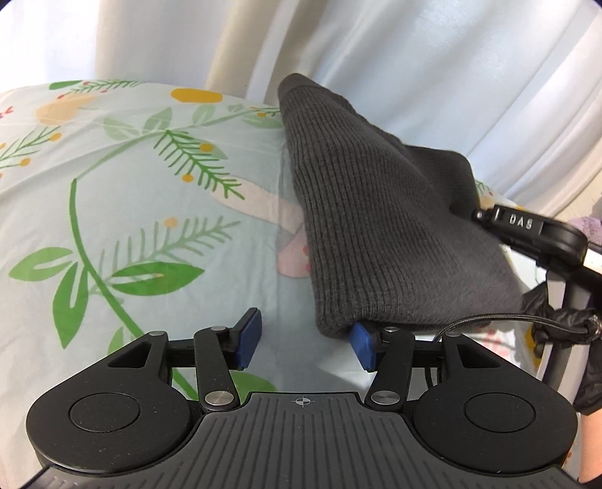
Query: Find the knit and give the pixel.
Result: (376, 226)
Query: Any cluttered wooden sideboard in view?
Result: no
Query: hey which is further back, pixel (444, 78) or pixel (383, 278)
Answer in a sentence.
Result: Pixel (444, 78) is further.
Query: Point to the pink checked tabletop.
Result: I can't see the pink checked tabletop here.
